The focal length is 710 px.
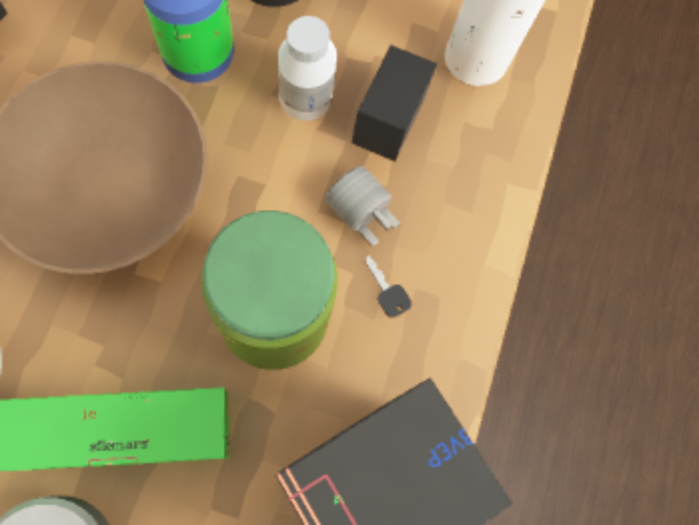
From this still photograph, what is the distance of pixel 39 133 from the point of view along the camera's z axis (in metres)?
0.533

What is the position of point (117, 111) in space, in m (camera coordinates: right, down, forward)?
(-0.186, -0.121, 0.548)

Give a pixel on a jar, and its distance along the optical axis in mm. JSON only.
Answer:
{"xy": [271, 287], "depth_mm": 399}

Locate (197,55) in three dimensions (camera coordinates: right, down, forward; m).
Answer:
(-0.119, -0.161, 0.535)

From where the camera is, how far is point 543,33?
0.613 meters

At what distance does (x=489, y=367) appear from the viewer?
0.532 m

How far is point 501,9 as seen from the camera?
491 mm

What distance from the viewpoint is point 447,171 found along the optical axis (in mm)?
572

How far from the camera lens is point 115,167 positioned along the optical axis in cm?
54.5

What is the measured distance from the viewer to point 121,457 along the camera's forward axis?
459 mm

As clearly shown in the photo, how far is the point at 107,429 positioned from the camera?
1.518 feet

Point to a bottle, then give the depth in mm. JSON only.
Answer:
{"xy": [307, 69], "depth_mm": 505}
